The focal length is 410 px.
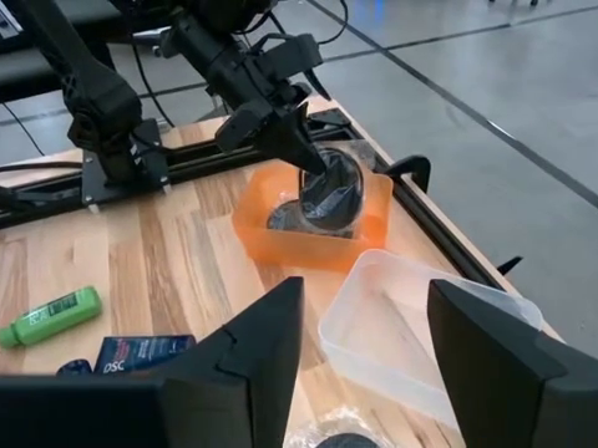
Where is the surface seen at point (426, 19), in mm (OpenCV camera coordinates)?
(1270, -2035, 3938)

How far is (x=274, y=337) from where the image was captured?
7.3 centimetres

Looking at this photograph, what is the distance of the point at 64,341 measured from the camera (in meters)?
0.46

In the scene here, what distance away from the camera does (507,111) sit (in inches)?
99.92

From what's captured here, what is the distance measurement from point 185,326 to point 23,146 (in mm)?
2527

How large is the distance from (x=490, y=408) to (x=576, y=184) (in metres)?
2.32

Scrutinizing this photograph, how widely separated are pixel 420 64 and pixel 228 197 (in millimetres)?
3000

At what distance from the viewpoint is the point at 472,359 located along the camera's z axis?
7.7 centimetres

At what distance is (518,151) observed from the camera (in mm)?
2199

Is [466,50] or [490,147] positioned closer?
[490,147]

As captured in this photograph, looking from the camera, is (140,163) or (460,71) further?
(460,71)

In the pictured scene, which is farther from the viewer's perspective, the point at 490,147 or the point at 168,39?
the point at 490,147

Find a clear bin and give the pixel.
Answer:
[409,335]

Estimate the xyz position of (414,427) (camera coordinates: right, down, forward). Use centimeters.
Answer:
(10.7, 18.9, 36.7)

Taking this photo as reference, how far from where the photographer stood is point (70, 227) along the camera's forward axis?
1.986 ft

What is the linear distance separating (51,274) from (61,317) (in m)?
0.10

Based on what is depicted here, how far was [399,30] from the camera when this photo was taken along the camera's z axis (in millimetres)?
3744

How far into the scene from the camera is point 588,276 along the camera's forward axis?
150.5 cm
